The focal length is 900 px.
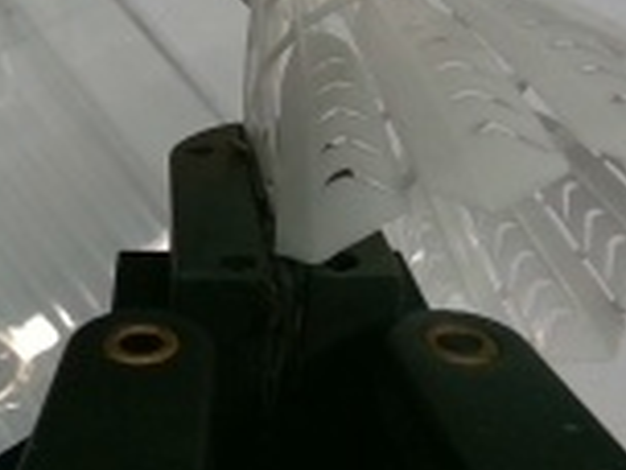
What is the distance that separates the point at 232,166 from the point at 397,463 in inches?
1.75

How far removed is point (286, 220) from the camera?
89mm

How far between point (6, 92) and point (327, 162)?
235 millimetres

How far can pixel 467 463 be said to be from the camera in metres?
0.06

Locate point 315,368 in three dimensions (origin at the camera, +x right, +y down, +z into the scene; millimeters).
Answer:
(0, 12, 85)

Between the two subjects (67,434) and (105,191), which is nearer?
(67,434)

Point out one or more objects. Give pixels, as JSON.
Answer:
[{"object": "white plastic shuttlecock", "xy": [442, 92]}]

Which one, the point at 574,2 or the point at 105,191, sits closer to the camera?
the point at 105,191

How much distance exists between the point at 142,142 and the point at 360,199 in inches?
8.58

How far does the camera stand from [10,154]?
0.930 ft

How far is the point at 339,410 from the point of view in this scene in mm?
86

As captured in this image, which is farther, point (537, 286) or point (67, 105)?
point (67, 105)

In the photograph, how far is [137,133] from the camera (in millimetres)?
293

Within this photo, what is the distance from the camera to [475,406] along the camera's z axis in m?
0.07

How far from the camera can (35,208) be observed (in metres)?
0.28

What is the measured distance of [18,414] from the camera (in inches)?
9.82

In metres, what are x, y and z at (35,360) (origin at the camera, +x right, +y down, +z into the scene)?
(-0.082, 0.037, 0.257)
